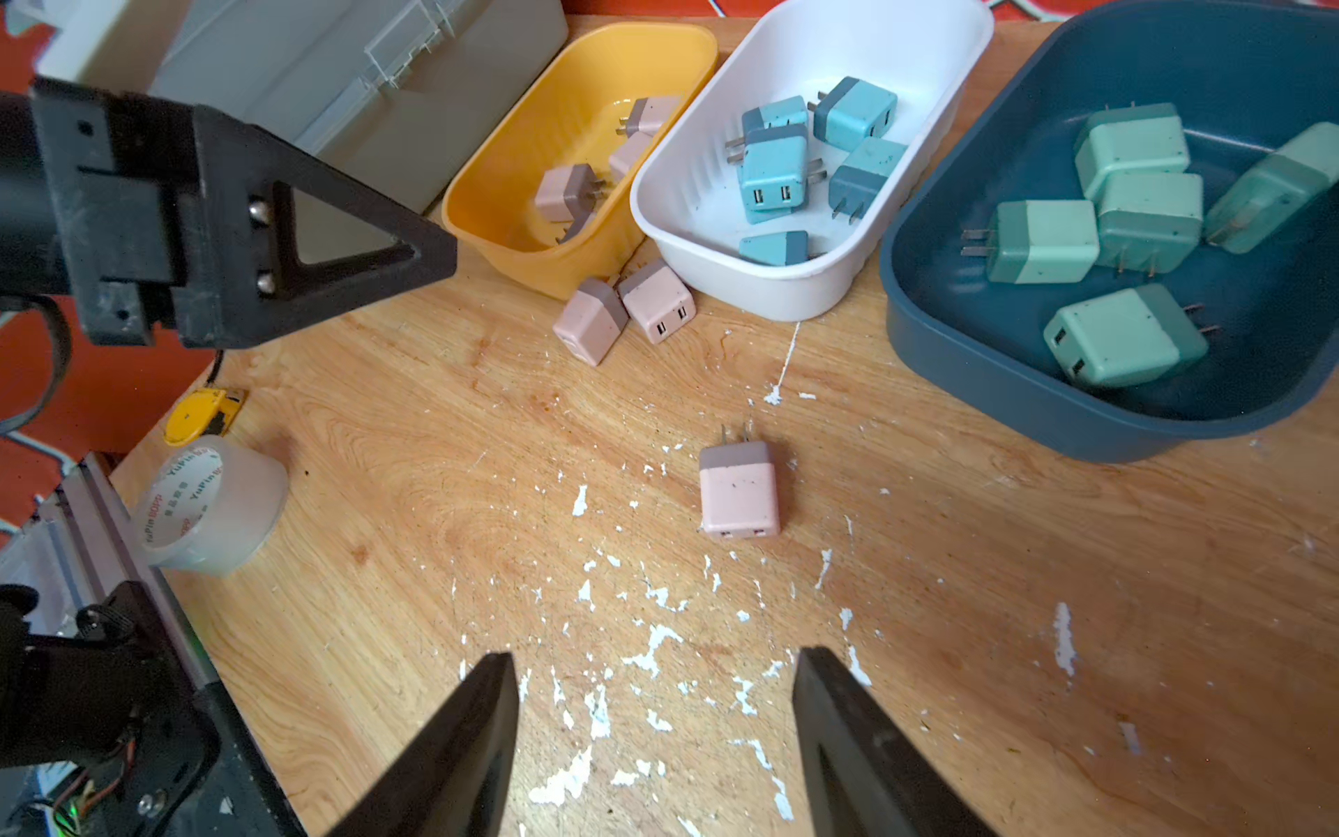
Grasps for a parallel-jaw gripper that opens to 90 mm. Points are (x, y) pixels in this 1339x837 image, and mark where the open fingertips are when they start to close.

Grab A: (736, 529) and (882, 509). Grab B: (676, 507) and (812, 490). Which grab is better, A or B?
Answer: B

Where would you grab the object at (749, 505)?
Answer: [[689, 502], [796, 492]]

